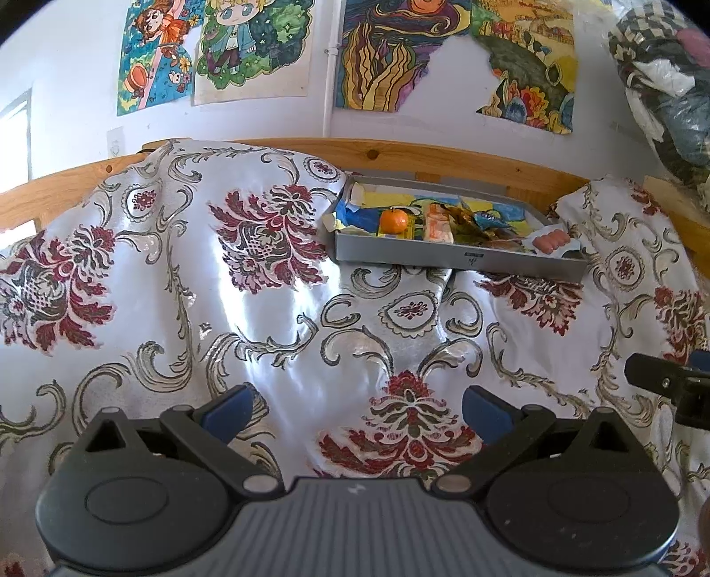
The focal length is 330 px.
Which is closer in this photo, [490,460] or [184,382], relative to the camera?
[490,460]

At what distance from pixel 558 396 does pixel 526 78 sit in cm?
64.0

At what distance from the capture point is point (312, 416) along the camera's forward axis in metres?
0.252

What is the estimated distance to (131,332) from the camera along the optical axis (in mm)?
246

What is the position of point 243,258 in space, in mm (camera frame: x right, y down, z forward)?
(-126, -55, 344)

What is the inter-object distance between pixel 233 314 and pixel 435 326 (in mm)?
187

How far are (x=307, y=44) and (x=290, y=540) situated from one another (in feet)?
2.415

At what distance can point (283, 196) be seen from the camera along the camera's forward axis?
1.363 feet

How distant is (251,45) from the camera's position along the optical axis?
49.7cm

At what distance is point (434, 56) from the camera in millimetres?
506

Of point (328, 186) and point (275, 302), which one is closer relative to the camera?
point (275, 302)

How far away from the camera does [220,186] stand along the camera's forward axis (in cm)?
38.3

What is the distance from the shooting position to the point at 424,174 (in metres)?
0.570

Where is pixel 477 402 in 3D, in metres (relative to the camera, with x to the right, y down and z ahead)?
(0.048, 0.038, 0.123)

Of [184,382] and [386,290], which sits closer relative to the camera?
[184,382]

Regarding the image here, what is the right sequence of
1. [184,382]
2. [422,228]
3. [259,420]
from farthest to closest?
1. [422,228]
2. [184,382]
3. [259,420]

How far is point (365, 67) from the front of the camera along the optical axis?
52.6cm

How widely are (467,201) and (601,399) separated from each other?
0.433m

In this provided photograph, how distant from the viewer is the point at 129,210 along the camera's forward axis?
323 mm

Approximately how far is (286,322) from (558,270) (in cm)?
35.3

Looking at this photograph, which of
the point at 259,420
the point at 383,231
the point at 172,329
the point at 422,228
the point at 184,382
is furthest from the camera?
the point at 422,228

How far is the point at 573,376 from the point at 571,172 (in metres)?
0.547

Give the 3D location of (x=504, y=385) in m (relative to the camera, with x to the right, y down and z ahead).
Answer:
(0.149, 0.078, 0.304)
